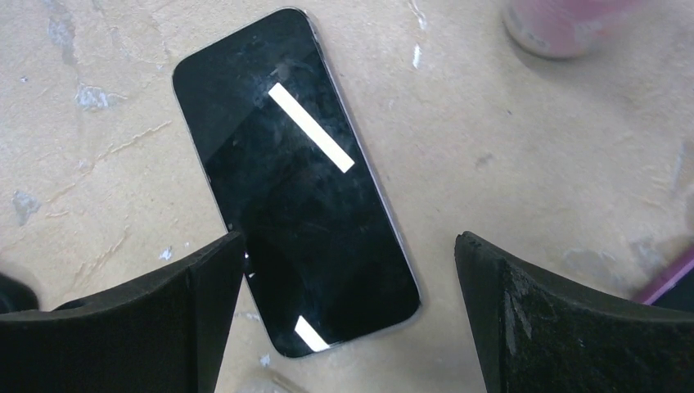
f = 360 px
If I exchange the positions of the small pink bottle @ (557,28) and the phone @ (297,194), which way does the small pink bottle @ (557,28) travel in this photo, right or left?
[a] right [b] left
[b] left
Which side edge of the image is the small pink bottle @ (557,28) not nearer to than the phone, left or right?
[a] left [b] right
[a] left
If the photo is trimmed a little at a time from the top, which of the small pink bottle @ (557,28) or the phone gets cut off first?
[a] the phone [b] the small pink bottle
[b] the small pink bottle
